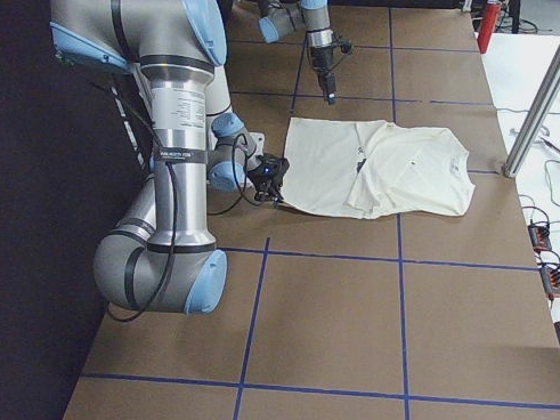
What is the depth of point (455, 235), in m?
1.294
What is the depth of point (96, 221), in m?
1.135
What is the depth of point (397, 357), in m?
1.060
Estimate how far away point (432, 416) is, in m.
0.981
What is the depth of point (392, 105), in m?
1.682
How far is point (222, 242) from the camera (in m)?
1.269
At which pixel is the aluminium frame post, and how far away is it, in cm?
(549, 94), 117.2 cm
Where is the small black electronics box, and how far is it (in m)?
(538, 234), 1.377 m
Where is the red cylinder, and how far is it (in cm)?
(492, 16), 196.0 cm
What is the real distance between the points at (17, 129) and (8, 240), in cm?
21.7
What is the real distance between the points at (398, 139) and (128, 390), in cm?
119.1
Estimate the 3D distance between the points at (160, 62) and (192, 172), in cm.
16.7
